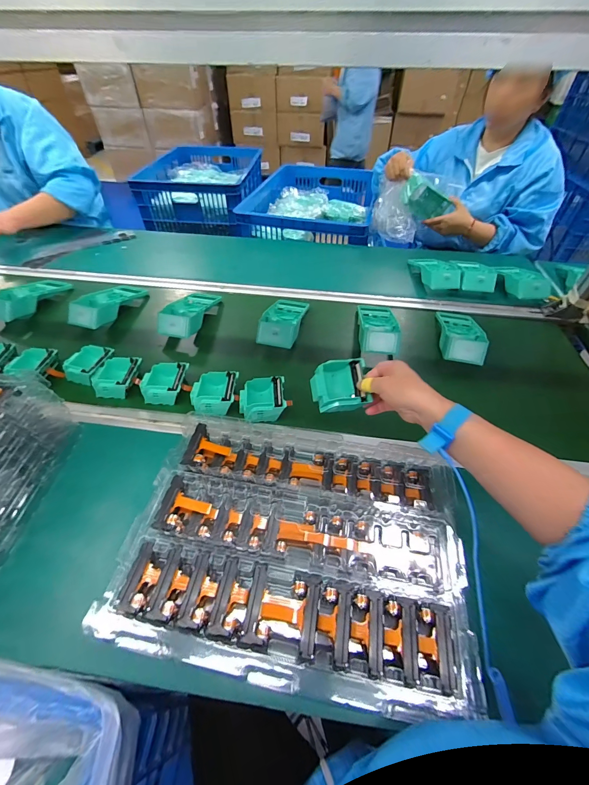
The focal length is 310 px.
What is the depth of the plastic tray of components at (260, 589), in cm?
38.5
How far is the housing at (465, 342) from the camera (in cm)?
71.0
